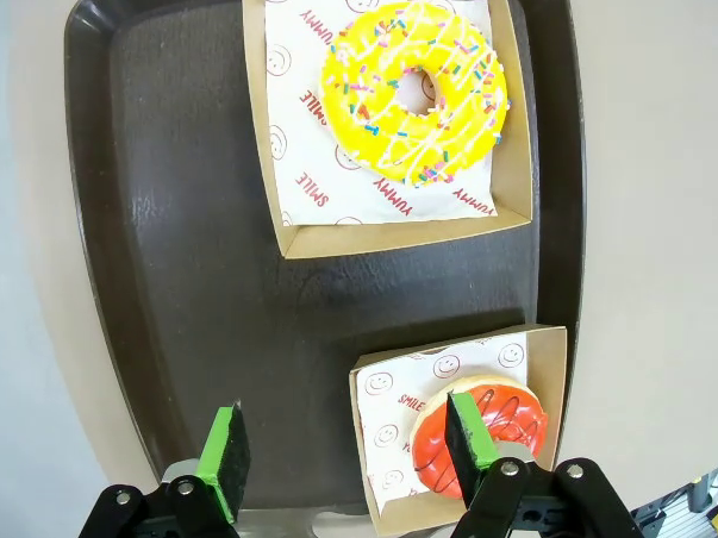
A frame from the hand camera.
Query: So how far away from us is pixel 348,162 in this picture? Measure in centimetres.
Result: 22.4 cm
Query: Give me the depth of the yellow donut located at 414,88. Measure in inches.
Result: 8.3 in
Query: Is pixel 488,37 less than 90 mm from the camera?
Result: No
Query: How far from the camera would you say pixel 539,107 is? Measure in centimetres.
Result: 23.2 cm
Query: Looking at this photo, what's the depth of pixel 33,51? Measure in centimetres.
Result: 19.7 cm
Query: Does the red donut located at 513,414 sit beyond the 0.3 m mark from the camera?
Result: No
